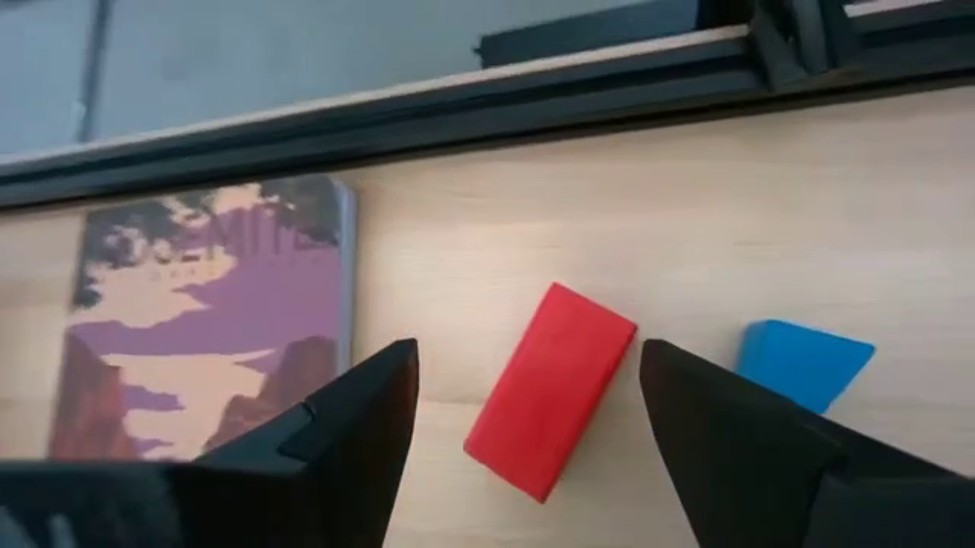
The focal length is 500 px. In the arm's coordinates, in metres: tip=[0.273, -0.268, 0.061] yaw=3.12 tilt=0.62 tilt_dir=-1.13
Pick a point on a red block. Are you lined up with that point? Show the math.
Red block: at (552, 387)
Going straight down, the gripper lands at: (560, 356)
Error right in the picture: about -0.003 m
Error up in the picture: about -0.009 m
Picture right, in the arm's axes = (cos(yaw), sin(yaw)) = (cos(3.12), sin(3.12)) = (-1.000, 0.022)
Picture up, in the arm's axes = (-sin(yaw), cos(yaw)) = (-0.022, -1.000)
Move = error right * picture right + error up * picture up = -0.003 * (-1.000, 0.022) + (-0.009) * (-0.022, -1.000) = (0.003, 0.009) m
Target = tip + move = (0.273, -0.268) + (0.003, 0.009) = (0.276, -0.259) m
Length of the move = sqrt(0.003^2 + 0.009^2) = 0.009 m
Lined up (within 0.02 m)? 0.009 < 0.02, so yes
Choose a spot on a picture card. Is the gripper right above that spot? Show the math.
Picture card: at (206, 311)
Going straight down, the gripper lands at: (560, 356)
Error right in the picture: about -0.154 m
Error up in the picture: about 0.020 m
Picture right, in the arm's axes = (cos(yaw), sin(yaw)) = (cos(3.12), sin(3.12)) = (-1.000, 0.022)
Picture up, in the arm's axes = (-sin(yaw), cos(yaw)) = (-0.022, -1.000)
Move = error right * picture right + error up * picture up = -0.154 * (-1.000, 0.022) + 0.020 * (-0.022, -1.000) = (0.154, -0.023) m
Target = tip + move = (0.273, -0.268) + (0.154, -0.023) = (0.427, -0.291) m
Length of the move = sqrt(0.154^2 + (-0.023)^2) = 0.156 m
Lined up (within 0.02 m)? 0.156 >= 0.02, so no
